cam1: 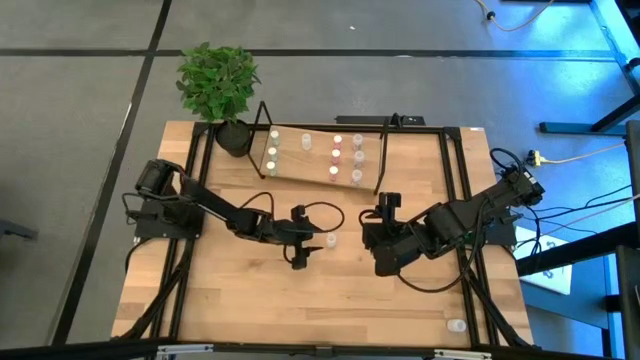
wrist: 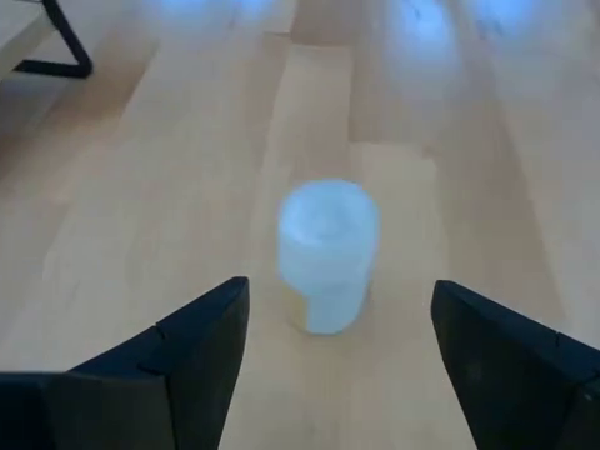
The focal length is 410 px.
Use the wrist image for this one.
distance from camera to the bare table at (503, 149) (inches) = 9.0
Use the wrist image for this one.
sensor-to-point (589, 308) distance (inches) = 6.7
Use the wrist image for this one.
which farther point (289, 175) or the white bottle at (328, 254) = point (289, 175)
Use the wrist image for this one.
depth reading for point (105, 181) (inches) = 8.6
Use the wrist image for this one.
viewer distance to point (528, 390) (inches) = 2.6
